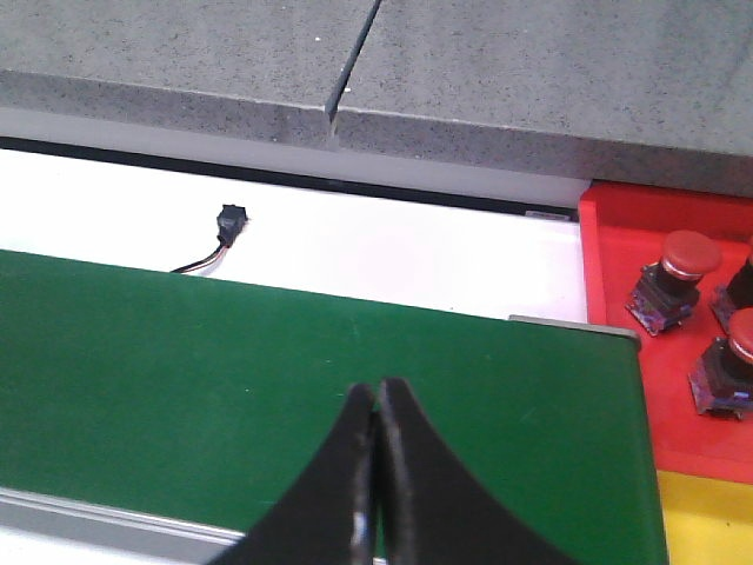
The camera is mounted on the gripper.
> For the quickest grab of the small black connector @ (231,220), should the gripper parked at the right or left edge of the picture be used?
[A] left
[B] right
[A] left
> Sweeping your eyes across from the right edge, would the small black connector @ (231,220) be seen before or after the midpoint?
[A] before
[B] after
[B] after
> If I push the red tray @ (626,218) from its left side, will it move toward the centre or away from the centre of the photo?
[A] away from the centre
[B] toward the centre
[A] away from the centre
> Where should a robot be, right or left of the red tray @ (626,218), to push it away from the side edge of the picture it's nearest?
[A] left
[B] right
[B] right
